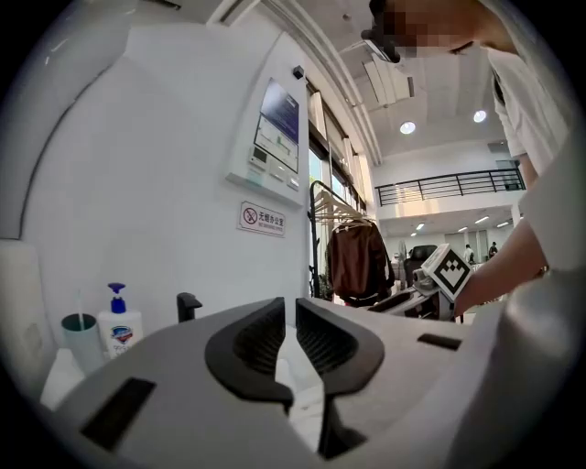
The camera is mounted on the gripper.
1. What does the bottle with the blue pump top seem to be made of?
It seems to be made of plastic.
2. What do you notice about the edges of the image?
The view is a wide fisheye one, with the corners darkened to black.
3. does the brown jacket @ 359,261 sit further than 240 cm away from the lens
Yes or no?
No.
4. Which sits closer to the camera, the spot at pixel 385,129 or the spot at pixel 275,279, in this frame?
spot at pixel 275,279
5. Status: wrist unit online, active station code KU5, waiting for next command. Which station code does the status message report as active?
KU5
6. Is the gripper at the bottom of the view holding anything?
No, nothing clearly visible
